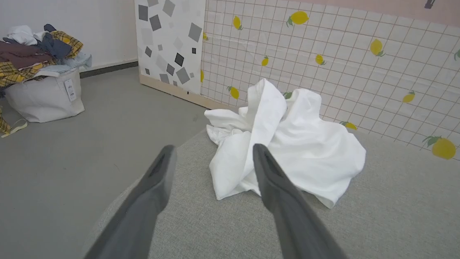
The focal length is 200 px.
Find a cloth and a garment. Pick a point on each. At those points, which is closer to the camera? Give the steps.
Cloth: at (319, 153), depth: about 27.7 cm
Garment: at (20, 33), depth: about 86.7 cm
Comparison: 27.7 < 86.7
Closer: cloth
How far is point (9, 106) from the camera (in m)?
1.18
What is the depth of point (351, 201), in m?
0.27
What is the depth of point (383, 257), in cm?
20.5
